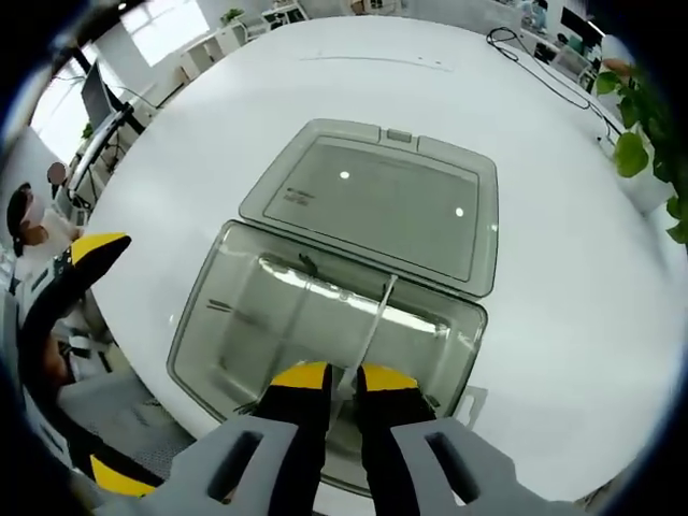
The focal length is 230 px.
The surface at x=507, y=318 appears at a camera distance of 13.1 centimeters.
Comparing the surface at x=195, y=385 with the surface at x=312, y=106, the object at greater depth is the surface at x=312, y=106.
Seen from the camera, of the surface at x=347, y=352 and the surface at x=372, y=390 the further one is the surface at x=347, y=352.
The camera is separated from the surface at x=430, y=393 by 12.2 centimeters.
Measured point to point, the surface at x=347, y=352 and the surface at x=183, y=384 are 11.3 centimeters apart.
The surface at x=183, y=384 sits 10.2 centimeters from the camera.
